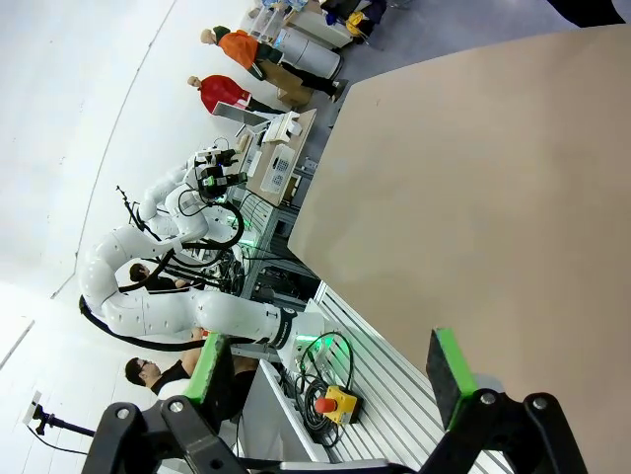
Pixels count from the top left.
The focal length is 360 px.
- which nearer the surface at 603,190 vs the surface at 520,216: the surface at 603,190
- which nearer the surface at 457,83 vs the surface at 599,258: the surface at 599,258
- which nearer the surface at 218,72 vs the surface at 361,392: the surface at 361,392
- 3D dist the surface at 520,216 to the surface at 457,83: 0.35 m
- the surface at 591,257 depth: 0.32 m
- range the surface at 603,190 to the surface at 599,258: 0.08 m
- 3D distance between the surface at 361,392 and the surface at 591,257: 0.65 m
